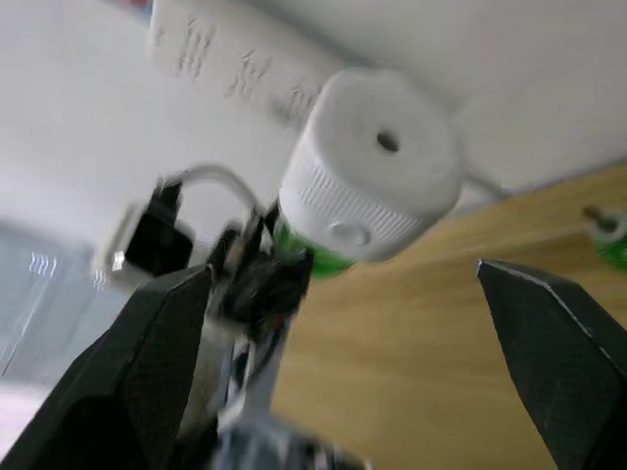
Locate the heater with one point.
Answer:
[377, 170]

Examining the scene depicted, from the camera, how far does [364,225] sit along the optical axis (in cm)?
11.7

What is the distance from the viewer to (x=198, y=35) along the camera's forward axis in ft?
0.997

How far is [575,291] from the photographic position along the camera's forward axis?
0.236ft

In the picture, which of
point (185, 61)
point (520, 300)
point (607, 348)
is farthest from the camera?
point (185, 61)

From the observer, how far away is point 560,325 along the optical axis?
0.227 ft

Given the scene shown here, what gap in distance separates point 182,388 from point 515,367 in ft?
0.242

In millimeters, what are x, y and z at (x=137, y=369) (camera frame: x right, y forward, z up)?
(-29, 61, -21)

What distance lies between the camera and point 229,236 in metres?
0.227

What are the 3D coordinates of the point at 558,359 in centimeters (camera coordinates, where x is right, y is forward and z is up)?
(4.5, 7.0, -2.3)

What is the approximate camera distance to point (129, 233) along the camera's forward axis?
0.671 feet

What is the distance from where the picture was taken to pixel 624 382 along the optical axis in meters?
0.057

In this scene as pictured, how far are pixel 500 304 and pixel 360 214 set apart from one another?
0.044 metres

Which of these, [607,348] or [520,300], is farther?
[520,300]

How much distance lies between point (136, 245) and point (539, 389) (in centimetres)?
19.1

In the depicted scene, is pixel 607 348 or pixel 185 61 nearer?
pixel 607 348

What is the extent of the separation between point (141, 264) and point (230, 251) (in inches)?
1.92

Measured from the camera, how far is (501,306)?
9.3 cm
